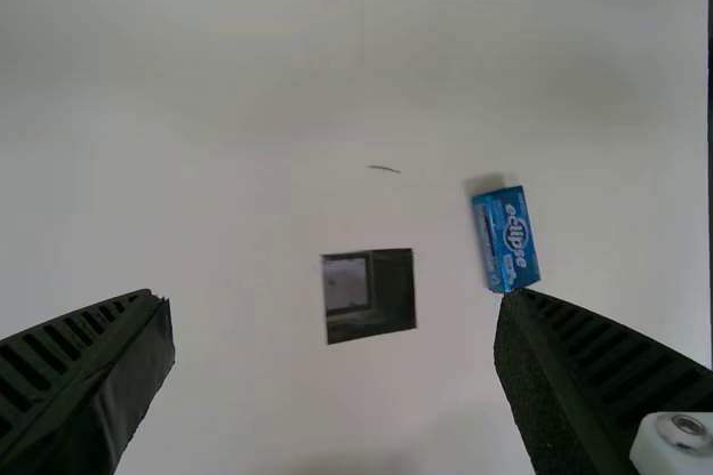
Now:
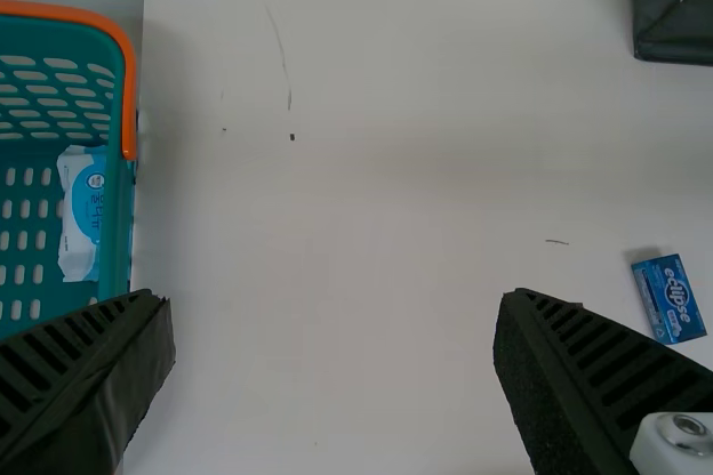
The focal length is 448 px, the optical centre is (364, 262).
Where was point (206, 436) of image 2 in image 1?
out of view
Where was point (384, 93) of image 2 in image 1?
out of view
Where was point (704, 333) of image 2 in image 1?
[538, 279]
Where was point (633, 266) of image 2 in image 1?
[474, 200]
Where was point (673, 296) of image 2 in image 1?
[512, 238]
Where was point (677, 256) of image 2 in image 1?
[520, 188]
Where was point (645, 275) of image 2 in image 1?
[485, 213]
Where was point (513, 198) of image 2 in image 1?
[330, 106]
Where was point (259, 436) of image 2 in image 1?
out of view
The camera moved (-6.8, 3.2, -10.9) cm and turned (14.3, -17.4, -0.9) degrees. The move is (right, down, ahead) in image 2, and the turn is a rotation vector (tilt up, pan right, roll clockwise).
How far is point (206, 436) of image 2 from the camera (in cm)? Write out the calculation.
In image 1: out of view, so can't triangulate
Depth ≈ 33.6 cm
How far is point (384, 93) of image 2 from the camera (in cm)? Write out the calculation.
In image 1: out of view, so can't triangulate
Depth ≈ 41.3 cm
